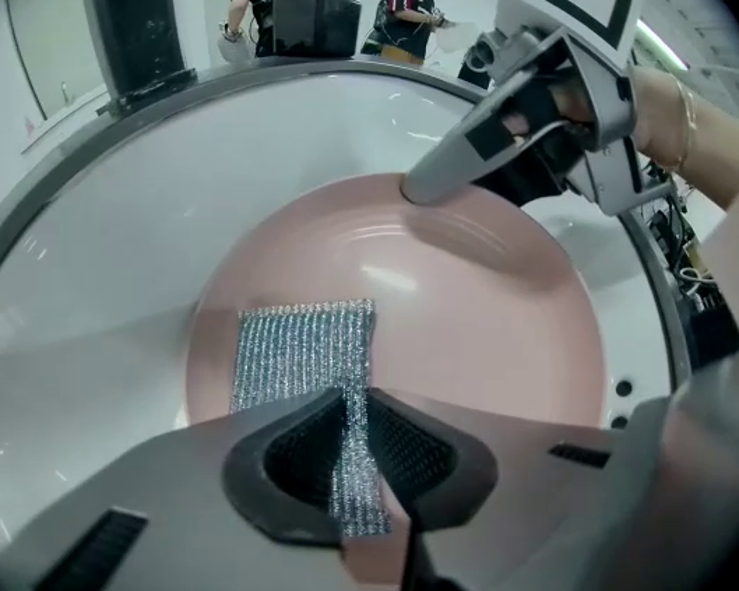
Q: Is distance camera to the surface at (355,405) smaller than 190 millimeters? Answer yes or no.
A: yes
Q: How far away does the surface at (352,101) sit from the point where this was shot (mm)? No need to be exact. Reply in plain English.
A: The depth is 167 millimeters.
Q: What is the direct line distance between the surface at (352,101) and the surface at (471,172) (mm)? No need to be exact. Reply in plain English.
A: Roughly 164 millimeters in a straight line.
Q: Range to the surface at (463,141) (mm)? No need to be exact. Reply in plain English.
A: That's 87 millimeters.
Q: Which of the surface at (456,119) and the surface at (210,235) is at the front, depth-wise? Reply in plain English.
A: Should be the surface at (210,235).
